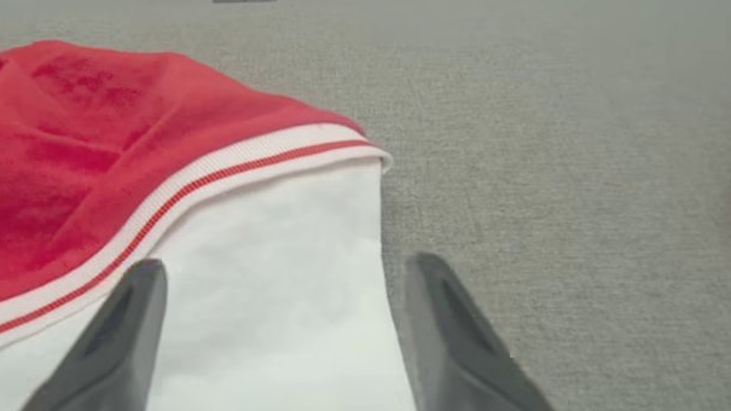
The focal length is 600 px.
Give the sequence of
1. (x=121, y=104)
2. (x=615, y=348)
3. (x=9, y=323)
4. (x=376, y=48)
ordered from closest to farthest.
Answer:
(x=9, y=323)
(x=615, y=348)
(x=121, y=104)
(x=376, y=48)

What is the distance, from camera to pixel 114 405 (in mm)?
75

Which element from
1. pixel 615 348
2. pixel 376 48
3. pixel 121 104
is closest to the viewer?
pixel 615 348

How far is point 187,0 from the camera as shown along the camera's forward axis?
606mm

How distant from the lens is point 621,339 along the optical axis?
15.6 centimetres

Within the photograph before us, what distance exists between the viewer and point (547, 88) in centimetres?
25.0

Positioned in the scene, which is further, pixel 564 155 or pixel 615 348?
pixel 564 155

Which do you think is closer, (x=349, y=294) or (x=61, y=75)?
(x=349, y=294)

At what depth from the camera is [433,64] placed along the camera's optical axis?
0.875ft

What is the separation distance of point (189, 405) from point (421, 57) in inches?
7.52

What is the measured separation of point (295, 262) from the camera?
5.87 inches

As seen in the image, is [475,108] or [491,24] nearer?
[475,108]

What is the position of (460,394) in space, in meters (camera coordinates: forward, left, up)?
(0.081, -0.012, -0.024)

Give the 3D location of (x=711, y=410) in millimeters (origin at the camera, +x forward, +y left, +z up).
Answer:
(143, -74, -44)

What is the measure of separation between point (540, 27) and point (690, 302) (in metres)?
0.18

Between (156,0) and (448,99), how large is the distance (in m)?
0.47

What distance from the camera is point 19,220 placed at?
14.9 centimetres

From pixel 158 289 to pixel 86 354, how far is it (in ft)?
0.06

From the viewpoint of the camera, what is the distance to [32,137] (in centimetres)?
15.2

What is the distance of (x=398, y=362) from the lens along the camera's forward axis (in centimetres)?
14.5

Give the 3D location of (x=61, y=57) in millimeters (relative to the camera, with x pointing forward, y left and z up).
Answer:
(200, 109, 53)

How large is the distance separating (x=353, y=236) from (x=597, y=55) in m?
0.17

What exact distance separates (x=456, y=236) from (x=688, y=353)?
0.06 meters
